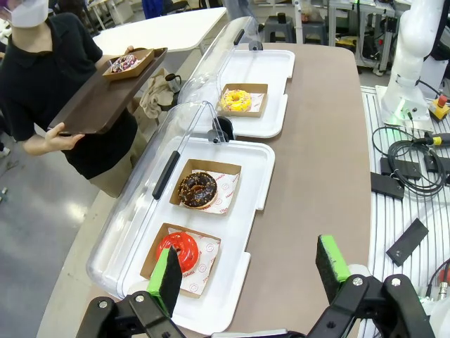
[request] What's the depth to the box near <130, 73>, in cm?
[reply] The camera is 58.7 centimetres from the box near <130, 73>.
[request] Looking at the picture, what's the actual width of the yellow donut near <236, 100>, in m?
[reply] Roughly 0.088 metres.
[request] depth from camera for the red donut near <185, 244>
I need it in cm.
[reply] Roughly 50.5 centimetres from the viewpoint.
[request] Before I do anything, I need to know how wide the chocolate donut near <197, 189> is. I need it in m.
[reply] It measures about 0.090 metres.
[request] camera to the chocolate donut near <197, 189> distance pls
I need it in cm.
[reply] Around 58.7 centimetres.
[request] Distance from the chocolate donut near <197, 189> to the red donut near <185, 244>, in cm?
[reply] It's about 13.7 centimetres.
